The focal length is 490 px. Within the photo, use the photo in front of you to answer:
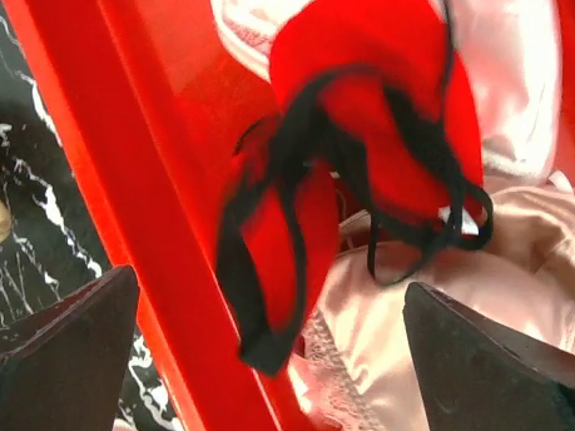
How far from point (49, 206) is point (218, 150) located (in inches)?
5.41

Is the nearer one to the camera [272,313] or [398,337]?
[272,313]

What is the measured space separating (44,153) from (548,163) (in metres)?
0.322

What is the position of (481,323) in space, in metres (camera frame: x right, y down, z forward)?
(0.042, 0.024, 0.107)

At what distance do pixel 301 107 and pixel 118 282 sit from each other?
0.130m

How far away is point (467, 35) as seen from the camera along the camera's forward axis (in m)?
0.238

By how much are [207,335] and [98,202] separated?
103 mm

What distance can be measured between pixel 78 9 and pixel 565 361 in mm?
315

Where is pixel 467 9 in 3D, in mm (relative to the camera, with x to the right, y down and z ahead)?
(84, -96, 233)

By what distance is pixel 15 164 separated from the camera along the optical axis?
35.4 cm

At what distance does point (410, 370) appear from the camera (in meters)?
0.272

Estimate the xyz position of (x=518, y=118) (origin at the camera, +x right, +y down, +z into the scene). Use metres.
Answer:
(0.111, -0.047, 0.240)

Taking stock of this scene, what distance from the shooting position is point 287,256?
221mm

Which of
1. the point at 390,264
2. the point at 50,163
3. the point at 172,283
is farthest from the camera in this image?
the point at 50,163

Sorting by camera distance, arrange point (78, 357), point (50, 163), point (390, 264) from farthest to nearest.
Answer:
point (50, 163) → point (390, 264) → point (78, 357)

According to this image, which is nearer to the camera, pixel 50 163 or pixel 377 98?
pixel 377 98

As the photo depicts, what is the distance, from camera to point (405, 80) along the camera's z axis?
0.771 feet

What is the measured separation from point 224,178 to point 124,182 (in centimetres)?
6.7

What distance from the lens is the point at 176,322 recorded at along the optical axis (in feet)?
0.890

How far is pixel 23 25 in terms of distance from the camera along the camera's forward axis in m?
0.256

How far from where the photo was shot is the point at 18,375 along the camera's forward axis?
0.078 meters

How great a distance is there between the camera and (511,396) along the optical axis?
83 mm

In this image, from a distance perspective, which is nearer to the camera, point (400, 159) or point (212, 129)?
point (400, 159)
